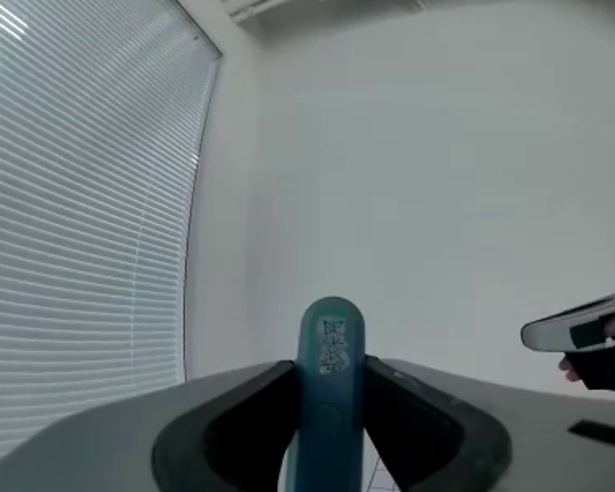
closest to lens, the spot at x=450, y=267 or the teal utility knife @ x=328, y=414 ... The teal utility knife @ x=328, y=414
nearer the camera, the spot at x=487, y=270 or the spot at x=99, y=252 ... The spot at x=99, y=252
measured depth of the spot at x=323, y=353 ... 3.9 inches
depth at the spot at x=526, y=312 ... 22.6 inches
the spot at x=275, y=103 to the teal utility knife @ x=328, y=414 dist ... 53.3 inches
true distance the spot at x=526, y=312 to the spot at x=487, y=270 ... 7.2 inches
